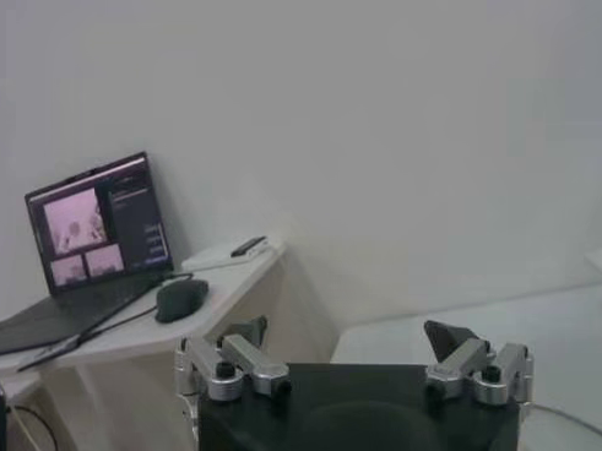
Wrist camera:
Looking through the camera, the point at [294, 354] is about 87.1 centimeters away.
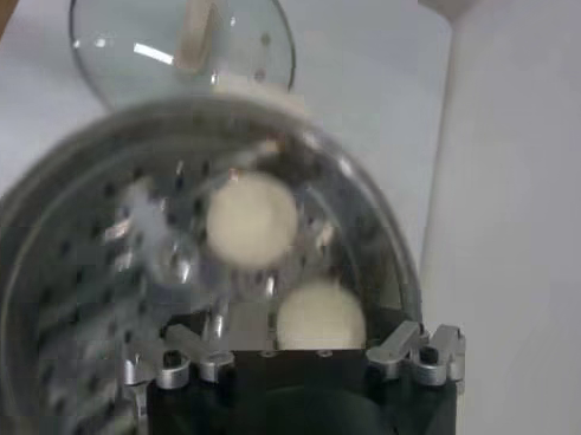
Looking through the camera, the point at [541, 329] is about 43.2 centimeters away.
